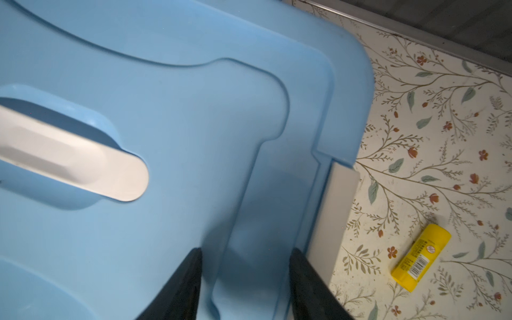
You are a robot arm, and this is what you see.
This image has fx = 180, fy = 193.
<question>How long is the glue stick located at [421, 253]?</question>
<answer>0.10 m</answer>
<question>Distance of the glue stick located at [421, 253] from the lens?</question>
<answer>0.26 m</answer>
